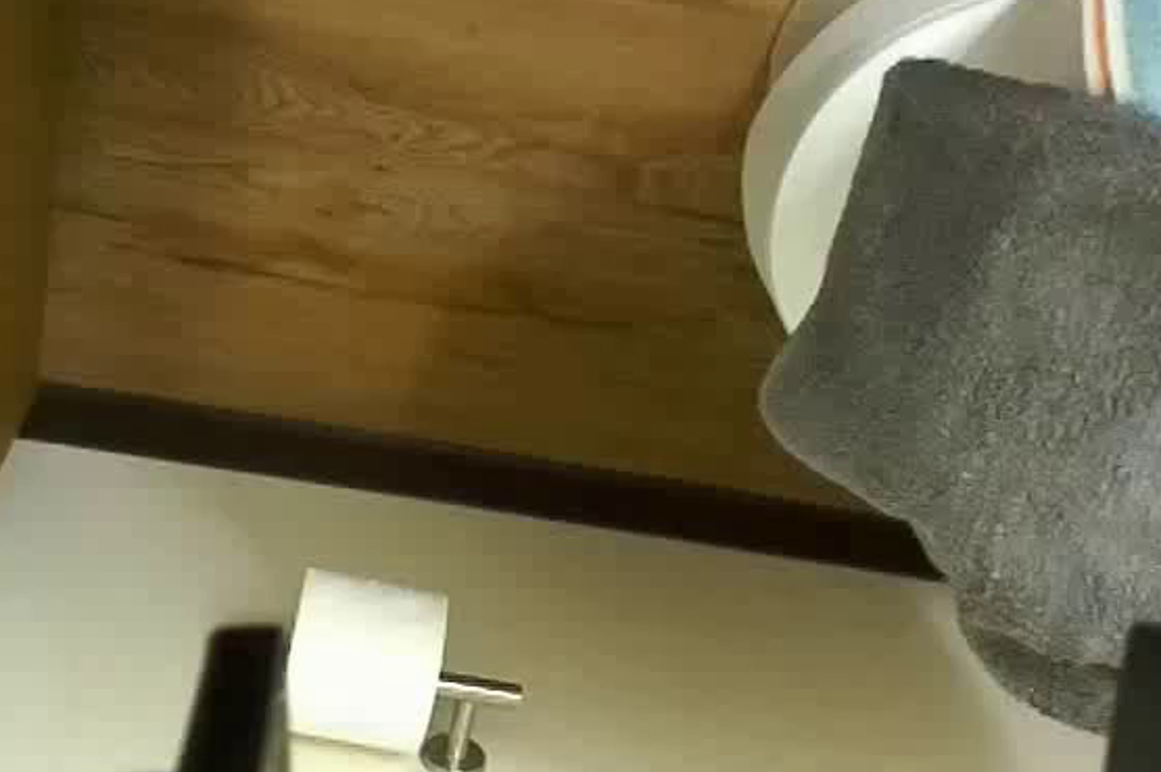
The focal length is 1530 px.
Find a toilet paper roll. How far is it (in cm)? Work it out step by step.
Location: (364, 656)
Endpoints: (349, 742), (380, 582)
Apparent size = √((380 - 349)² + (742 - 582)²) = 163 px
Real size ≈ 11.3 cm
Distance = focal length × real size / apparent size = 1530 × 11.3 / 163 = 106.1 cm
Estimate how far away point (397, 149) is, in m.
1.43
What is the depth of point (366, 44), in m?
1.39
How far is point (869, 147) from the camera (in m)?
0.70
